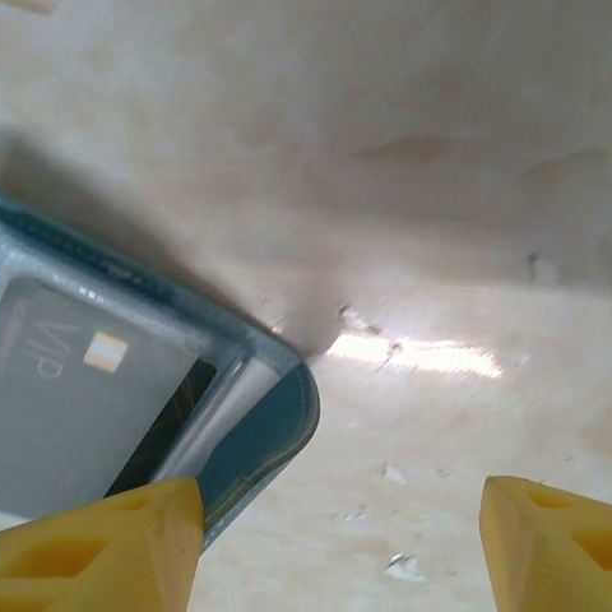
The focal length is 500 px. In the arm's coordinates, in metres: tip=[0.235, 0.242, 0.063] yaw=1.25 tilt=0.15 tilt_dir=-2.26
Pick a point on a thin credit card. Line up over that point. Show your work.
Thin credit card: pixel (73, 383)
Where the gripper would land: (367, 360)
Gap right in the image ~ -0.083 m
Gap up in the image ~ -0.005 m
Image right, in the arm's axes = (cos(yaw), sin(yaw)) = (cos(1.25), sin(1.25)) = (0.315, 0.949)
Image up, in the arm's axes = (-sin(yaw), cos(yaw)) = (-0.949, 0.315)
Move = gap right * image right + gap up * image up = -0.083 * (0.315, 0.949) + (-0.005) * (-0.949, 0.315) = (-0.021, -0.080) m
Goal = tip + move = (0.235, 0.242) + (-0.021, -0.080) = (0.214, 0.162) m
Length of the move = sqrt((-0.021)**2 + (-0.080)**2) = 0.083 m
Already lined up (within 0.02 m)? 0.083 >= 0.02, so no
